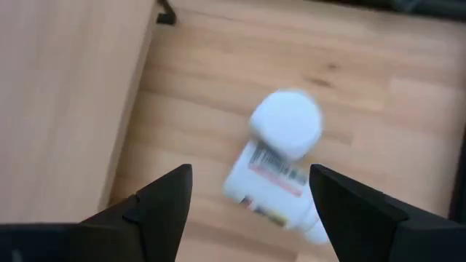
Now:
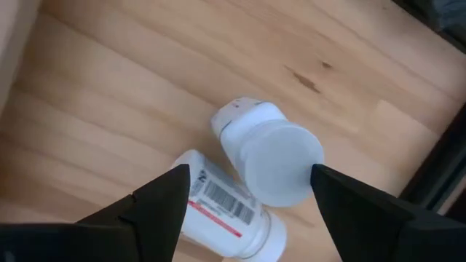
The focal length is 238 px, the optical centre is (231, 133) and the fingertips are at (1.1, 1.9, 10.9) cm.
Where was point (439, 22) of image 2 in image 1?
[405, 8]
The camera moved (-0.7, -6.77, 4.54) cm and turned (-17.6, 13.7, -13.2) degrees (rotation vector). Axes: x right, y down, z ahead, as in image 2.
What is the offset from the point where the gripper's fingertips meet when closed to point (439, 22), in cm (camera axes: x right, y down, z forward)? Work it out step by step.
Match in image 1: (405, 8)
Lens distortion: small
Corrected for the turn = (405, 8) rotated by (17.6, -13.7, 13.2) degrees = (385, -31)
Disparity in x = 385 - 439 = -54 px
Pixels from centre = 385 - 231 = 154 px
Depth = (focal length * move right - pixels from centre * move ahead) / disparity = (238 * (-0.7) - 154 * 4.54) / (-54) = (-166.6 - 699.16) / (-54) = -865.76 / (-54) = 16.0 cm
Right of the camera ≈ 14.2 cm
Down from the camera ≈ -7.5 cm
From the fingertips = (right, down, depth) - fingertips = (14.2, -7.5, 16.0) - (1.1, 1.9, 10.9) = (13.1, -9.4, 5.1) cm
If I closed now, would that point be between the fingertips? no
